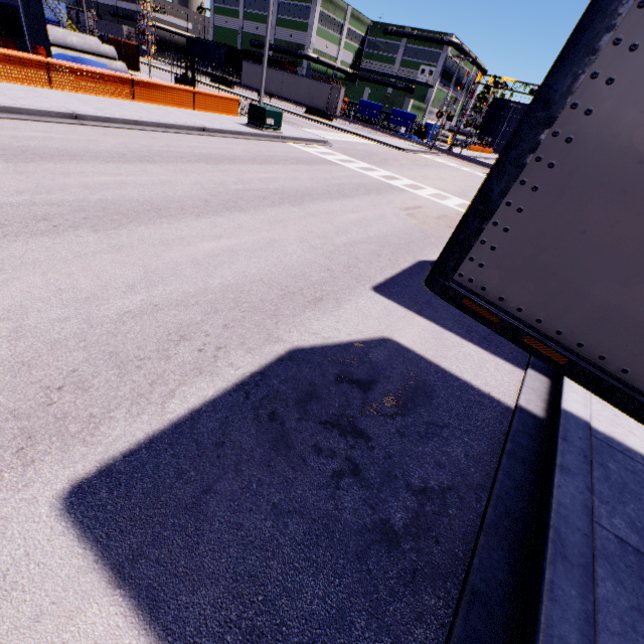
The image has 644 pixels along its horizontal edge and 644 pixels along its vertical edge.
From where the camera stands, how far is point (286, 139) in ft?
60.7

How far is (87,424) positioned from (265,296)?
2804 millimetres

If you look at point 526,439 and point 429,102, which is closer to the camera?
point 526,439

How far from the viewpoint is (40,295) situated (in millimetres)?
3865

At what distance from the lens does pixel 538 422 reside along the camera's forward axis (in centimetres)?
399

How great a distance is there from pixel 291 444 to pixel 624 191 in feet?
9.51

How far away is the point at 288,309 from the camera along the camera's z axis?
15.9 feet

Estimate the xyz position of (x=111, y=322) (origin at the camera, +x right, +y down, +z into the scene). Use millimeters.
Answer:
(-2470, 6, 3773)

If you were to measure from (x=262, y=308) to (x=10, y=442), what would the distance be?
9.58 feet

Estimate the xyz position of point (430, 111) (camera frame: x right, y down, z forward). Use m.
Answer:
(20.29, -39.55, 60.41)

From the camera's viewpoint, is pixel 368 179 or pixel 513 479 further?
pixel 368 179

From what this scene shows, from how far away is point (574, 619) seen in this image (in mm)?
2152

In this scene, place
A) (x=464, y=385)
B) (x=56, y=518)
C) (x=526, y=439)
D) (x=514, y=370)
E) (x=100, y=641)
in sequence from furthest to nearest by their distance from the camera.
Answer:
(x=514, y=370), (x=464, y=385), (x=526, y=439), (x=56, y=518), (x=100, y=641)

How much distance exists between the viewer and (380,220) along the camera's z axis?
984 centimetres

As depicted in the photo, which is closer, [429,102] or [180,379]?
[180,379]

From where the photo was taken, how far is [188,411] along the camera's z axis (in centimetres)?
307

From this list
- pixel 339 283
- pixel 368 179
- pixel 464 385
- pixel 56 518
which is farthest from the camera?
pixel 368 179

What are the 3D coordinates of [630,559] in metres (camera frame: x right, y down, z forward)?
(2.50, 1.93, 2.61)

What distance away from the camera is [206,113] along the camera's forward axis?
723 inches

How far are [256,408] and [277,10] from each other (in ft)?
235

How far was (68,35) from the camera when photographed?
21.4 metres

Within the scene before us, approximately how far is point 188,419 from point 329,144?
2252 centimetres

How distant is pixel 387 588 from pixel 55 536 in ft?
7.46
